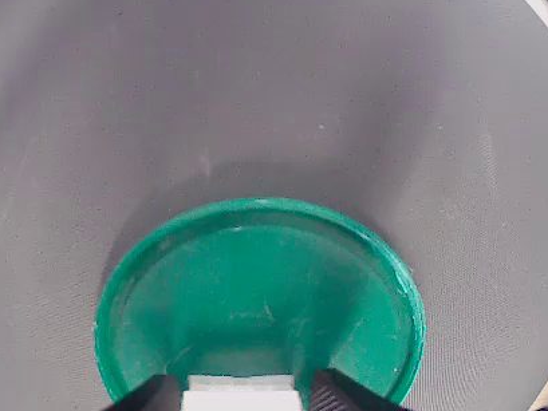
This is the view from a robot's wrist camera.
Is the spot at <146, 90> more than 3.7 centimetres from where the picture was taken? yes
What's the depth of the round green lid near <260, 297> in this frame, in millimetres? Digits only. 85
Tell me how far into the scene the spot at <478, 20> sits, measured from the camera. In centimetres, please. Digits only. 9
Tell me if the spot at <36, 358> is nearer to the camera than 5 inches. yes
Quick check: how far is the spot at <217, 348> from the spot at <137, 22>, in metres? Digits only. 0.09
